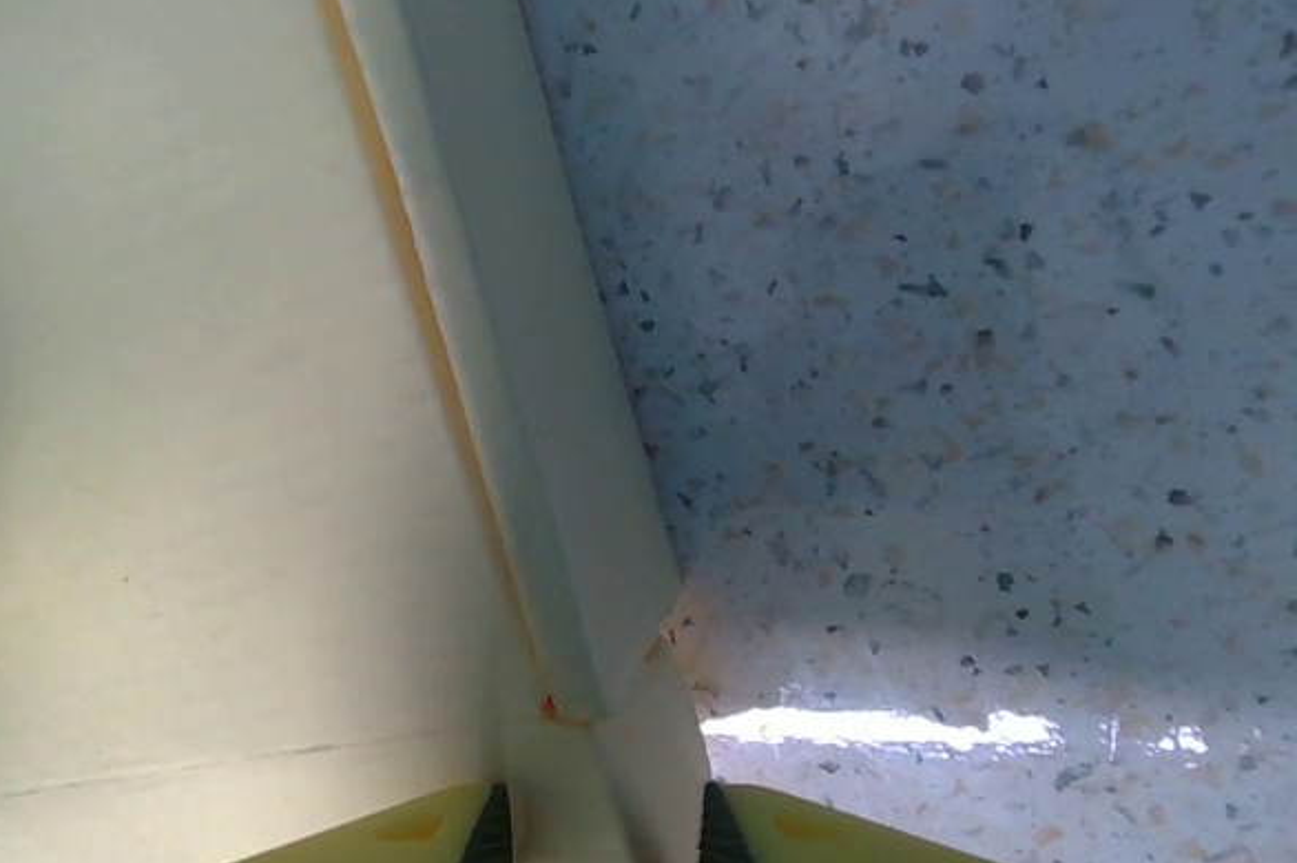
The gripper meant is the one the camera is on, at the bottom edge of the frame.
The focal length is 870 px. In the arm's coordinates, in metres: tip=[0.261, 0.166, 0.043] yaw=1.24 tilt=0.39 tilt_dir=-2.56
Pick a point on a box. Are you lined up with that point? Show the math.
Box: pixel (600, 850)
Where the gripper would land: (614, 809)
Gap right in the picture ~ -0.001 m
Gap up in the picture ~ -0.006 m
Picture right, in the arm's axes = (cos(yaw), sin(yaw)) = (cos(1.24), sin(1.24)) = (0.325, 0.946)
Picture up, in the arm's axes = (-sin(yaw), cos(yaw)) = (-0.946, 0.325)
Move = gap right * picture right + gap up * picture up = -0.001 * (0.325, 0.946) + (-0.006) * (-0.946, 0.325) = (0.005, -0.003) m
Target = tip + move = (0.261, 0.166) + (0.005, -0.003) = (0.266, 0.163) m
Length of the move = sqrt(0.005**2 + (-0.003)**2) = 0.006 m
Lined up (within 0.02 m)? 0.006 < 0.02, so yes
